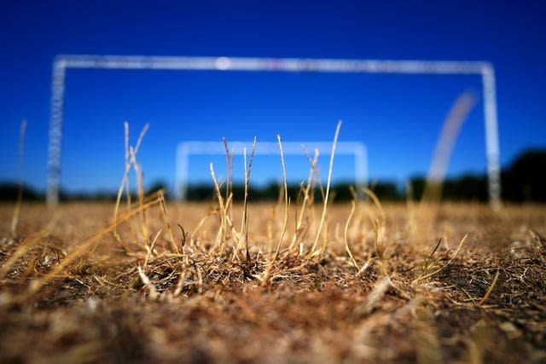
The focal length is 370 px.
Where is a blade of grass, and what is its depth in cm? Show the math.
Location: (328, 192)
Opposite edges: (310, 257), (339, 120)
Apparent size = sqrt((339 - 310)**2 + (257 - 120)**2) = 140 px
Real size ~ 7.5 cm
Distance = focal length * real size / apparent size = 370 * 7.5 / 140 = 19.8 cm
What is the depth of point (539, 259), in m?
0.207
